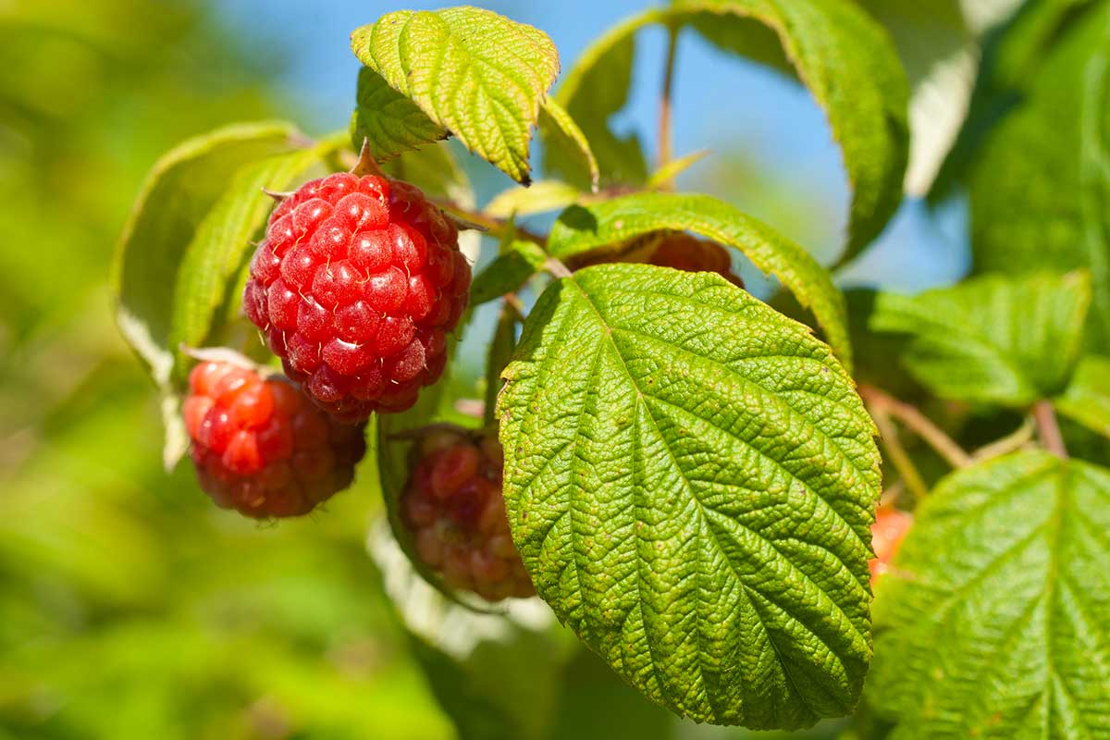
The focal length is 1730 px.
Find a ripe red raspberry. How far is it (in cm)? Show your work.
Pixel: (359, 292)
Opposite edges: (348, 174), (367, 416)
Size in pixels = √((367 - 348)² + (416 - 174)²) = 243 px
True size ≈ 2.0 cm
Distance from the camera = focal length × true size / size in pixels = 1730 × 2.0 / 243 = 14.2 cm
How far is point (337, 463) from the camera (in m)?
0.164
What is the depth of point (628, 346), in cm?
14.0
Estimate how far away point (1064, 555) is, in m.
0.159
